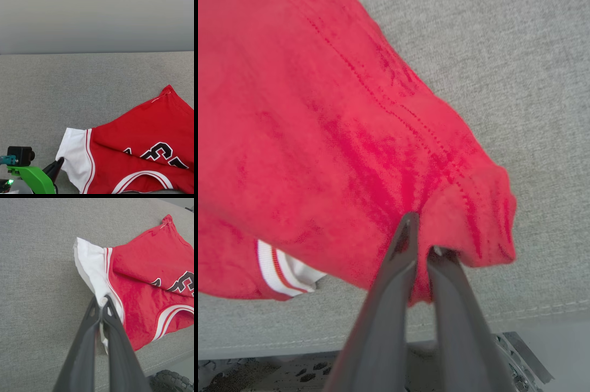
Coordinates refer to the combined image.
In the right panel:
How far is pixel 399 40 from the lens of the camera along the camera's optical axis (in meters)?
0.142

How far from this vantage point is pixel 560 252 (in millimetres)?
133

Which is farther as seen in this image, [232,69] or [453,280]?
[232,69]

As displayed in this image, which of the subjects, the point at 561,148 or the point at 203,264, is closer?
the point at 561,148

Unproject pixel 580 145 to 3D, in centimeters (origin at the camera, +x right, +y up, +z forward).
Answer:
(9.2, 2.5, 12.4)

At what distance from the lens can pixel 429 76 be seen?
5.50 inches

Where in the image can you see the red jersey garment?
[279, 136]

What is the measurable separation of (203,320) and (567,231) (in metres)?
0.239

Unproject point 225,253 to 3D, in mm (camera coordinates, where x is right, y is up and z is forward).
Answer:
(-95, -33, 155)

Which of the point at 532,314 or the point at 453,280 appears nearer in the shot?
the point at 453,280

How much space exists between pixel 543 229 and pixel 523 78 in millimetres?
77

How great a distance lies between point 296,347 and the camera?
17.3 cm

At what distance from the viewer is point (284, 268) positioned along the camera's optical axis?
14.5 cm

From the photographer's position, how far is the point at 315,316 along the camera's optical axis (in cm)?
16.6

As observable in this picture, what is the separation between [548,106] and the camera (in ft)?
0.417

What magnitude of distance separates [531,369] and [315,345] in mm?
349

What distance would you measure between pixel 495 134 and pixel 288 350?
18.3cm

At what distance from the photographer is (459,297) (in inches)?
2.60
